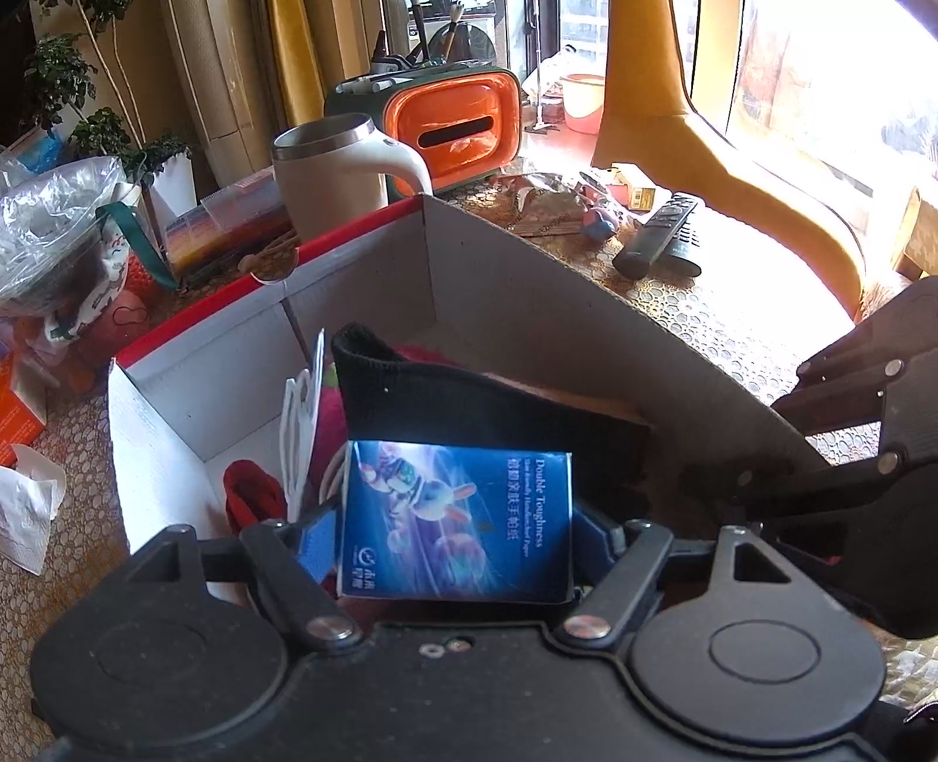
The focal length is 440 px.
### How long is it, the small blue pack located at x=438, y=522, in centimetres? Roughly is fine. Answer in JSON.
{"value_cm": 7}

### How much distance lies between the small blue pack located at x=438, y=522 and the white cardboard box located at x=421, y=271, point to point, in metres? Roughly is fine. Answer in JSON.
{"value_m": 0.19}

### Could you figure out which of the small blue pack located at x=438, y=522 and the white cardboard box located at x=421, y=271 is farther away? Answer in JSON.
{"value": "white cardboard box"}

